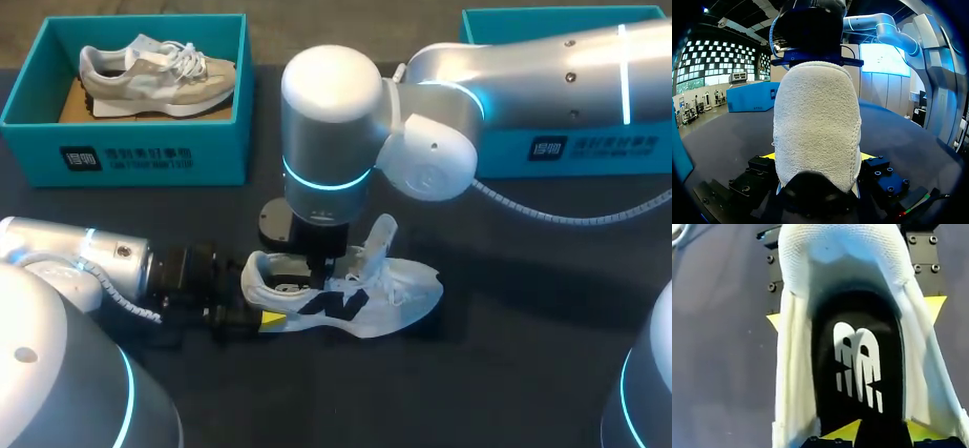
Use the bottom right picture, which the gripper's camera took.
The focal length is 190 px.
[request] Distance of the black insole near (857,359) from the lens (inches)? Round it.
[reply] Close to 5in.
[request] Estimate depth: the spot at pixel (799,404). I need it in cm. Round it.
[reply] 9cm, roughly.
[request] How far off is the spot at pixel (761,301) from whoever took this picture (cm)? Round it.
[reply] Looks like 19cm.
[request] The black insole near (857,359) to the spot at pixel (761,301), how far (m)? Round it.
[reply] Straight line: 0.13m.
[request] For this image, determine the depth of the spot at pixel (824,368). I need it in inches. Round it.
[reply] 5in, roughly.
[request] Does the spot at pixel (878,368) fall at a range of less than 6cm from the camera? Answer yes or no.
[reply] No.
